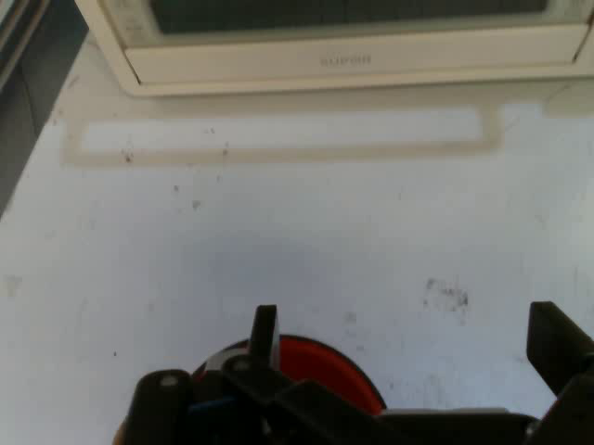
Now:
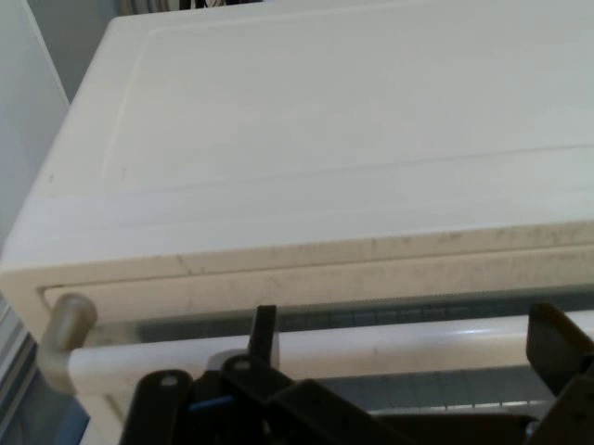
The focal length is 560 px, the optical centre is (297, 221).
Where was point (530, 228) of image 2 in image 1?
out of view
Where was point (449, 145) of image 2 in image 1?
out of view
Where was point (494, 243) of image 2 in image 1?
out of view
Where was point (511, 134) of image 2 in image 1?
out of view
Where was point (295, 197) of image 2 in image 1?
out of view
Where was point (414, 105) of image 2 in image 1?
out of view
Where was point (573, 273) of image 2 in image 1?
out of view
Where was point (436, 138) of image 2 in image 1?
out of view
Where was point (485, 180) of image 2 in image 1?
out of view
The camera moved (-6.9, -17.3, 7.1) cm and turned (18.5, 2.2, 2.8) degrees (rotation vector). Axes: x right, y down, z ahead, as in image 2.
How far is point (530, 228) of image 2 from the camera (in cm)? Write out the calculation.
In image 1: out of view, so can't triangulate
Depth: about 29.2 cm
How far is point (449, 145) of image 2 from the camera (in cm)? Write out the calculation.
In image 1: out of view, so can't triangulate
Depth: about 33.8 cm
